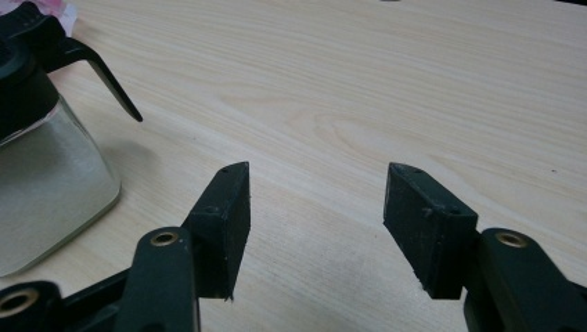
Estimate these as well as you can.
[request] Pick the nearer of point column 274, row 195 and the jar near column 47, row 187.
[1] the jar near column 47, row 187
[2] point column 274, row 195
[reply] [1]
[request] Give the 3D distance separating point column 338, row 125 and point column 373, row 166.
[1] 2cm
[2] 4cm
[reply] [2]
[request] the depth at point column 335, row 168?
[1] 19cm
[2] 9cm
[3] 79cm
[4] 39cm
[reply] [1]
[request] So how far away from us is point column 338, row 125 in this picture?
[1] 22cm
[2] 11cm
[reply] [1]
[request] Tell me the distance from the viewpoint to point column 67, row 108.
[1] 6cm
[2] 13cm
[reply] [2]
[request] Estimate depth: point column 515, row 111.
[1] 23cm
[2] 45cm
[reply] [1]
[request] Along the viewing direction, how far away is point column 373, row 166?
[1] 10cm
[2] 19cm
[3] 6cm
[4] 35cm
[reply] [2]
